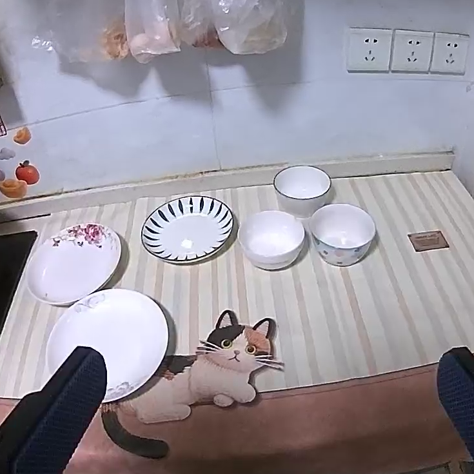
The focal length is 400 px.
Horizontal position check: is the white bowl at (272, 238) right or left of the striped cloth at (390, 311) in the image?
left
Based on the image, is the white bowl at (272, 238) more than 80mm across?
yep
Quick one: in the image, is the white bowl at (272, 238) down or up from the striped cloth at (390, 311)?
up
